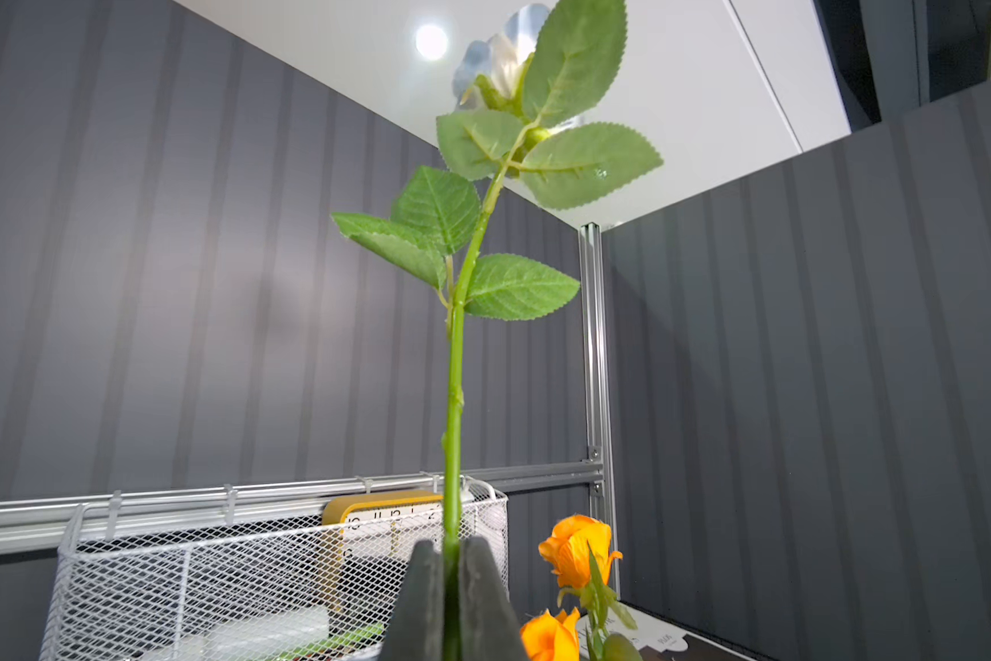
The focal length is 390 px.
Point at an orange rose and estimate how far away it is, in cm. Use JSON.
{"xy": [577, 532], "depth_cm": 37.8}
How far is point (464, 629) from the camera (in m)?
0.07
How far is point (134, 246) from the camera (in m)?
0.36
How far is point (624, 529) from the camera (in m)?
0.70
